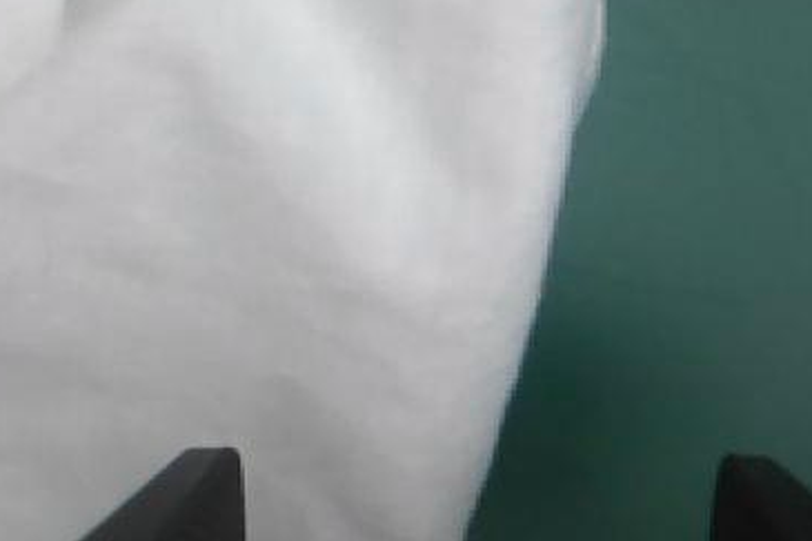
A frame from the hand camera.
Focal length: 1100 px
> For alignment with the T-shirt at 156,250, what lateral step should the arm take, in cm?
left 4.5 cm
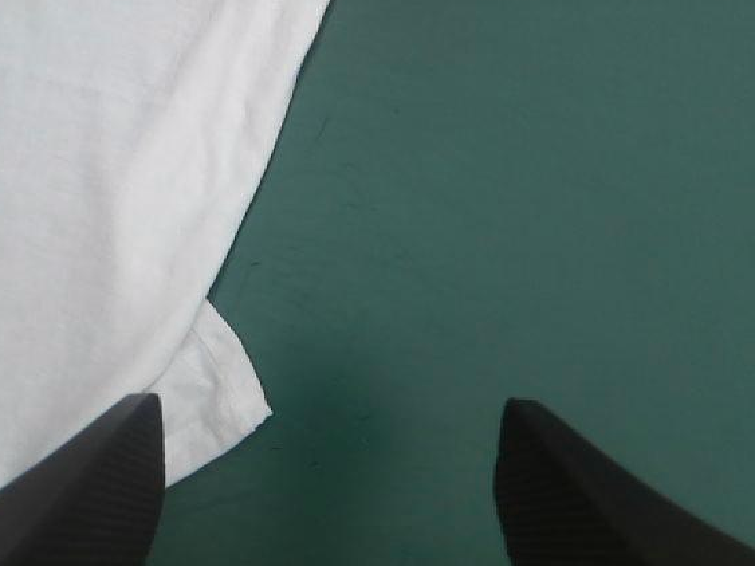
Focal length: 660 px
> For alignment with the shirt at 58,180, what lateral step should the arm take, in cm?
left 13.2 cm
